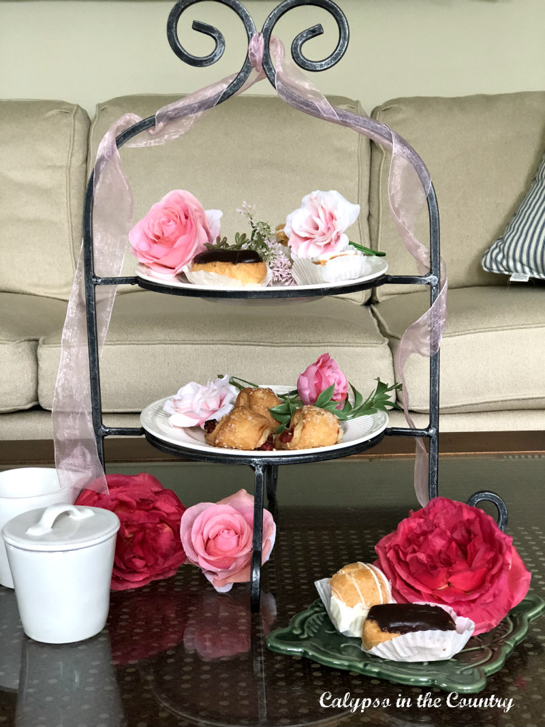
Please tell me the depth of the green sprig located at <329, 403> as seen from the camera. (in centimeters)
It's about 126.2 centimeters away.

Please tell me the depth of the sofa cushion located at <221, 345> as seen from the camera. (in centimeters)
It's about 205.1 centimeters away.

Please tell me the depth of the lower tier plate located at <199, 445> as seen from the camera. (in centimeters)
It's about 121.2 centimeters away.

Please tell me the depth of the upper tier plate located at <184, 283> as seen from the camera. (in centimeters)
It's about 121.3 centimeters away.

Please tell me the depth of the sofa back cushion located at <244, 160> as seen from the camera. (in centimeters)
It's about 251.0 centimeters away.

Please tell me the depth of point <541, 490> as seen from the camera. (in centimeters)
It's about 145.7 centimeters away.

